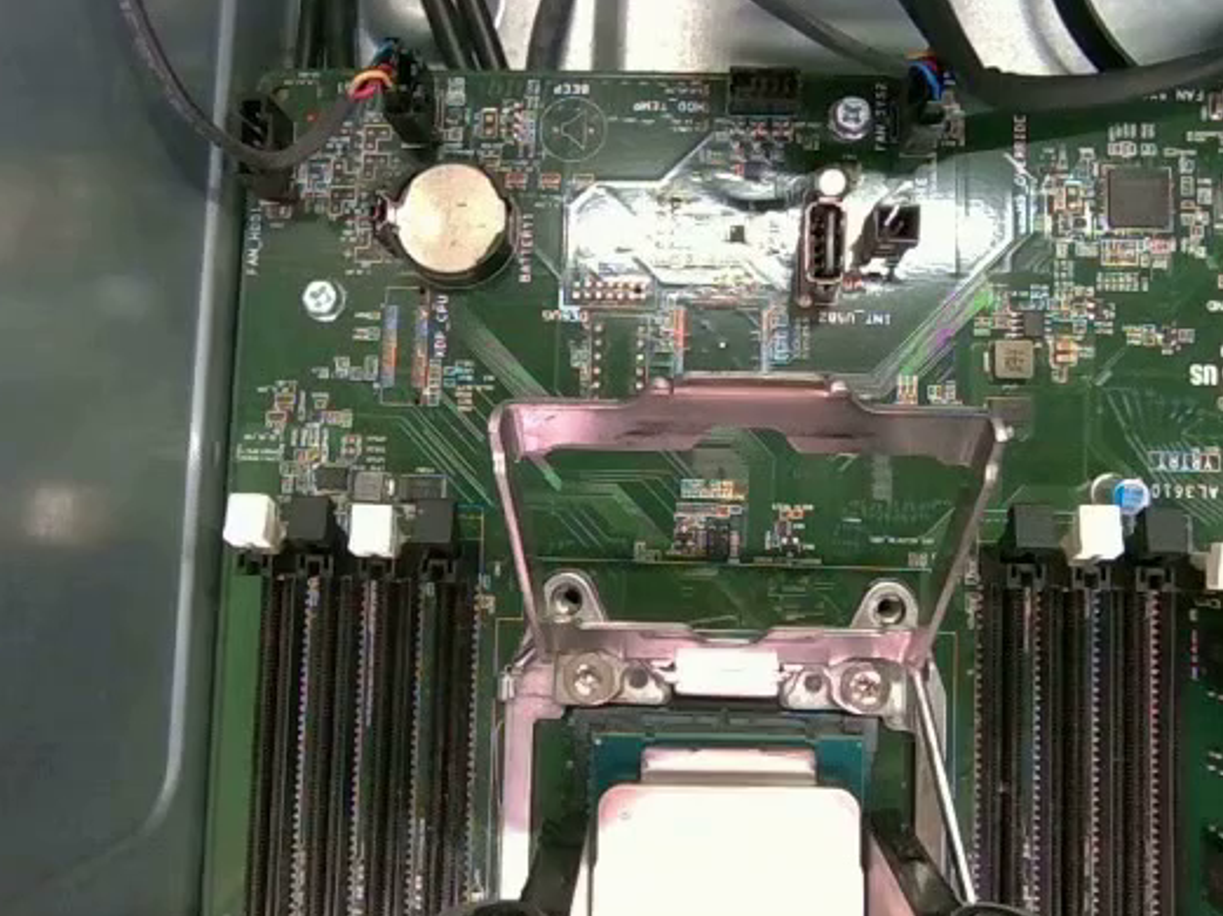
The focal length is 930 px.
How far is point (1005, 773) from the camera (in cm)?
15.7
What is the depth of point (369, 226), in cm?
16.8
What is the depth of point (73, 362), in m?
0.129
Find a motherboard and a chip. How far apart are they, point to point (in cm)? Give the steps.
Motherboard: at (1172, 287), depth ≈ 16.4 cm
Chip: at (1139, 193), depth ≈ 16.5 cm
Gap in the image plane ≈ 1.8 cm
Depth gap = 16.5 - 16.4 = 0.1 cm
Distance = √(gap in the image plane² + depth gap²) = √(1.8² + 0.1²) = 1.8 cm
